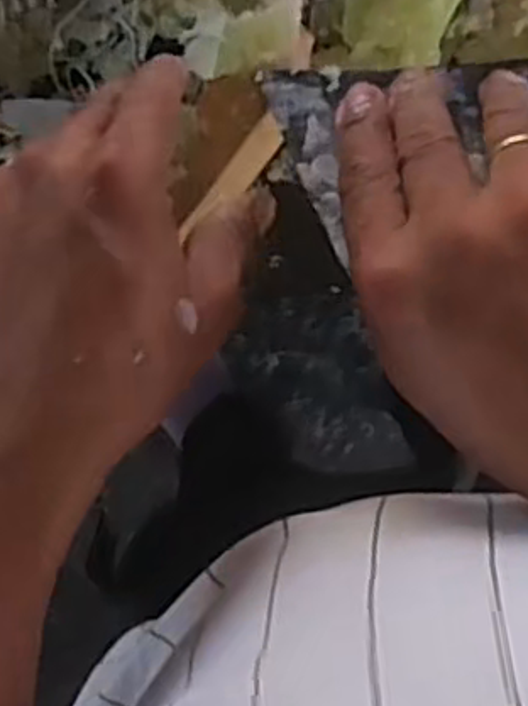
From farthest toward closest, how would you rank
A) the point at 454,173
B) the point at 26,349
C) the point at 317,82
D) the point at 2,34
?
the point at 2,34 → the point at 317,82 → the point at 454,173 → the point at 26,349

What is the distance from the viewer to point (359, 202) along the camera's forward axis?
34.0cm

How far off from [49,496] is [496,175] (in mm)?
168

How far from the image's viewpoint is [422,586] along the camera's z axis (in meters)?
0.297

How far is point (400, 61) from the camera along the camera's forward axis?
22.47 inches

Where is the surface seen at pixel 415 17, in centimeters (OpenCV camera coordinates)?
(8.3, -18.4, 56.5)

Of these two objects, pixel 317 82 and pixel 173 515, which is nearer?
pixel 317 82

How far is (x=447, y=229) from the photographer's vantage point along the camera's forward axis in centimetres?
30.9

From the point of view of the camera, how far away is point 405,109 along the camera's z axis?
0.358 m

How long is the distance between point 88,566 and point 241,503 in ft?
0.692

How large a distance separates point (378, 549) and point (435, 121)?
0.467 ft

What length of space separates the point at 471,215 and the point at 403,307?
0.034m

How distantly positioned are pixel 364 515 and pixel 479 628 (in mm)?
81

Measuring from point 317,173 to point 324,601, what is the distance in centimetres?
14.9

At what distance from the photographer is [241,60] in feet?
1.239

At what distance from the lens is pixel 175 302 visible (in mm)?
320

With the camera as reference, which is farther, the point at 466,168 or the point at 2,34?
the point at 2,34

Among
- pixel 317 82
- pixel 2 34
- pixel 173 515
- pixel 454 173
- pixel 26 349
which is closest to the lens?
pixel 26 349

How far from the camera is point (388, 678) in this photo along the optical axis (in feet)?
0.883

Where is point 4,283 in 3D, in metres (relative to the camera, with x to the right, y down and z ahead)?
(-0.079, -0.021, 0.310)

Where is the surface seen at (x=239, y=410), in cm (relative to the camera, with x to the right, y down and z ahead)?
(-3.2, 7.4, 134.4)

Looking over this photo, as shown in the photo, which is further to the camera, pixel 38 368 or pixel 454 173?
pixel 454 173

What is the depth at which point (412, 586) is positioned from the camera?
29.8 cm
